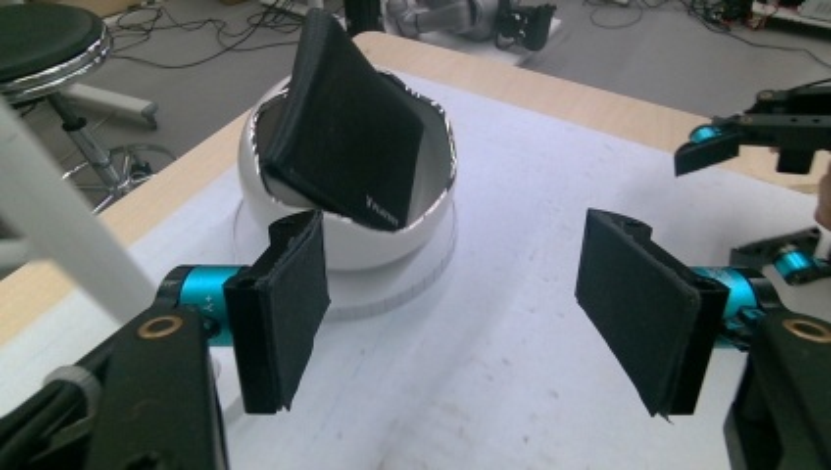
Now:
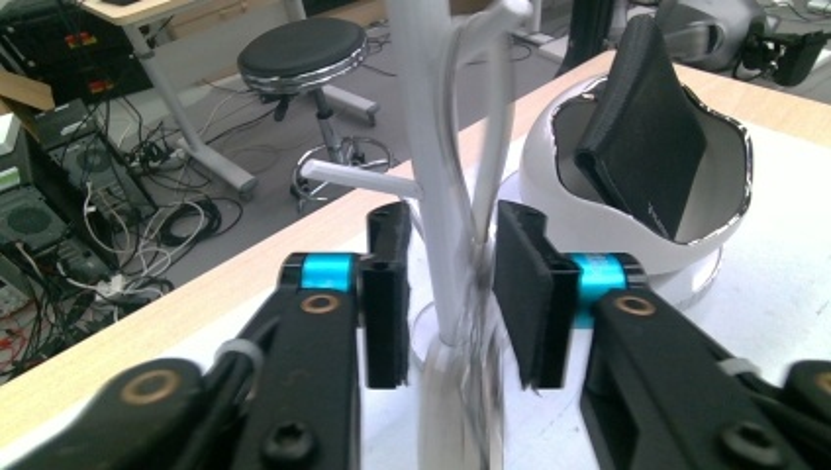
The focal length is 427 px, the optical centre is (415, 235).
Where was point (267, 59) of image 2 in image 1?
out of view
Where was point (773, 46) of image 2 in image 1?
[519, 16]
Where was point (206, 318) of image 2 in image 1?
out of view
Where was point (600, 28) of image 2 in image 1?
[373, 7]
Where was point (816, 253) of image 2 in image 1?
[528, 206]
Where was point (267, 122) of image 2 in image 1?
hidden
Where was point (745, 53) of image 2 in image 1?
[500, 24]
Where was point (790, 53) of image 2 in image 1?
[531, 23]
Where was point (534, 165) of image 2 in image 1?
[247, 174]
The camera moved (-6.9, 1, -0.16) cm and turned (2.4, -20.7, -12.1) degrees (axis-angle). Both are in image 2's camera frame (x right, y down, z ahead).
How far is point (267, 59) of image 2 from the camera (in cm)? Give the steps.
In image 1: out of view, so can't triangulate
Depth ≈ 96.4 cm
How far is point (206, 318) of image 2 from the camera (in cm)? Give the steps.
In image 1: out of view, so can't triangulate
Depth ≈ 32.7 cm
